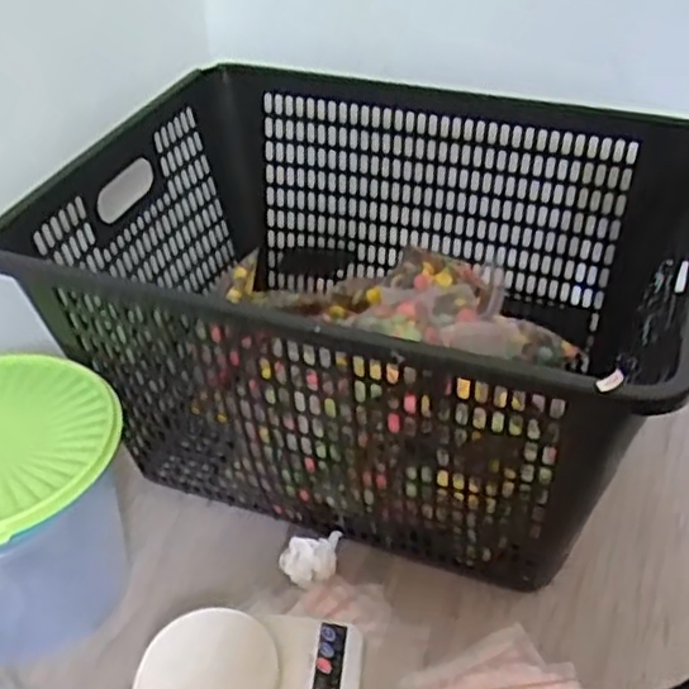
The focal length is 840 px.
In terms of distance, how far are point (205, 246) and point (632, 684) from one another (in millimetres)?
635

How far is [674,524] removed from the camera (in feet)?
2.616

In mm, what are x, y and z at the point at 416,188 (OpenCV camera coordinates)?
(80, -175, 951)

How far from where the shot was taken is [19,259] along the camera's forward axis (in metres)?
0.645

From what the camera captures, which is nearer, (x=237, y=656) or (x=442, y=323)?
(x=237, y=656)

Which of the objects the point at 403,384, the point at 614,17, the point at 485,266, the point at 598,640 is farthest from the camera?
the point at 485,266

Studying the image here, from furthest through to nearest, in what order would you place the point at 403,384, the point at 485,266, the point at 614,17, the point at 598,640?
the point at 485,266 > the point at 614,17 > the point at 598,640 > the point at 403,384

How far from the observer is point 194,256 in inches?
37.69

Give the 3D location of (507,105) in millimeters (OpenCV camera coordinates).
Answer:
(162, -237, 846)

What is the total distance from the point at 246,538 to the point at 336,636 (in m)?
0.153

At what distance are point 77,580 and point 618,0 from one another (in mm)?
734

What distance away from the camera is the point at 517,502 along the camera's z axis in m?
0.683

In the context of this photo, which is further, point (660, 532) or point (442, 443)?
point (660, 532)

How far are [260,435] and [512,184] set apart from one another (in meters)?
0.408

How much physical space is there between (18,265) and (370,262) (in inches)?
18.33

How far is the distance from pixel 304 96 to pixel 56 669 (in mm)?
624

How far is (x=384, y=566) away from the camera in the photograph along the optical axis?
789 millimetres

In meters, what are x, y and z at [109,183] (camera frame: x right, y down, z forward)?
(-0.225, -0.154, 0.811)

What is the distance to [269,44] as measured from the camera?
126.8 cm

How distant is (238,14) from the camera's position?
1.207m

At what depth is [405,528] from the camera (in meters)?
0.752

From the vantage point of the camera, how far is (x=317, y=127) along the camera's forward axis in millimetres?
942

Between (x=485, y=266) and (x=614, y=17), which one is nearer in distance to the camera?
(x=614, y=17)
